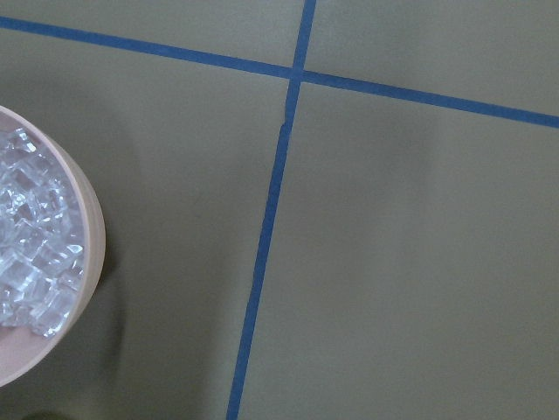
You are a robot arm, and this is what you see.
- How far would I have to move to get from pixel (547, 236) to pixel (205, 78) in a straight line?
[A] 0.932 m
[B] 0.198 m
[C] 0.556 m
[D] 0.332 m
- D
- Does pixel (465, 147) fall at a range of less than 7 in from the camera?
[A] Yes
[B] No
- B
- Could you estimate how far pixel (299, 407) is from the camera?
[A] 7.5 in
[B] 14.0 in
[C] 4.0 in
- B
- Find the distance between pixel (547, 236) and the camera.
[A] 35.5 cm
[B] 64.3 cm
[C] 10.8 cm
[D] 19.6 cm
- A
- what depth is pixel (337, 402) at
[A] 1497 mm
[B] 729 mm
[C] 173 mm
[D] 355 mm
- D
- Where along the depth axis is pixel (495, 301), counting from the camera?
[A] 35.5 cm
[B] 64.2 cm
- A
